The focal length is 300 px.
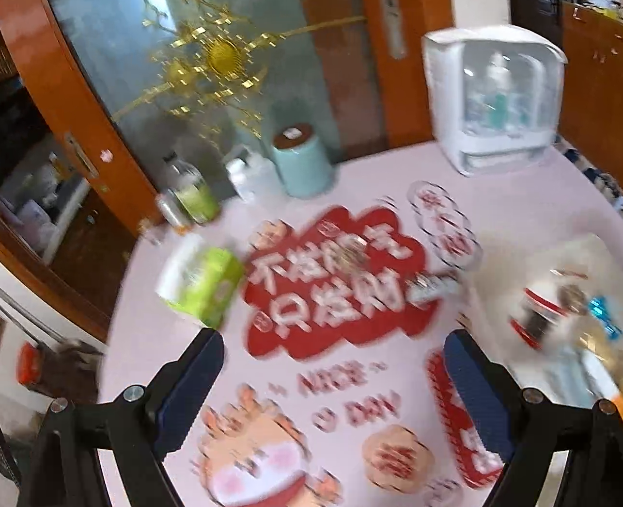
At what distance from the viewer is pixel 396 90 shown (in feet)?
1.878

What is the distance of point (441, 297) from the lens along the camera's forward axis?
412mm

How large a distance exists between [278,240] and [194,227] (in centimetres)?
24.8

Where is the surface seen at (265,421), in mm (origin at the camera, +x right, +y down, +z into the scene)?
(-68, 238, 372)

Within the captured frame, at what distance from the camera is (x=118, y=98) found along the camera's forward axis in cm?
50.0

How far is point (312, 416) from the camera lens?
14.25 inches

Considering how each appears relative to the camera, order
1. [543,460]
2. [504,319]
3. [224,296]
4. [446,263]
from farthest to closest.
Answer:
[224,296] → [446,263] → [504,319] → [543,460]

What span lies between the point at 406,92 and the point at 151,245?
2.404 ft

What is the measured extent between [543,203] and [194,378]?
0.627 meters

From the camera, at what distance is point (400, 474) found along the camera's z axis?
28.1 centimetres

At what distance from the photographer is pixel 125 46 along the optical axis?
0.418 metres

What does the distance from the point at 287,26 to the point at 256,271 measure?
49.0 cm

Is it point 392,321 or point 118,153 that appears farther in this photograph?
point 118,153

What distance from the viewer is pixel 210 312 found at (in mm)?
471

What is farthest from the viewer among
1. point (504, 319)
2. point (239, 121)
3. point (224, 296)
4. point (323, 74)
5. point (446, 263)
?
point (239, 121)

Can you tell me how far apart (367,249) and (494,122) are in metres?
0.358

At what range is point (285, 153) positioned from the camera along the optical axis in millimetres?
557

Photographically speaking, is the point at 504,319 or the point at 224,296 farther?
the point at 224,296

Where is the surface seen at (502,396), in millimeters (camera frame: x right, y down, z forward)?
(53, 41, 65)

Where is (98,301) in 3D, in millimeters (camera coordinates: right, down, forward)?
(-1082, 238, 1210)

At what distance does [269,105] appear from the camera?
0.592 meters

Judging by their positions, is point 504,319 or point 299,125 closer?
point 504,319

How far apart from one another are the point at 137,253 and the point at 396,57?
2.599 ft
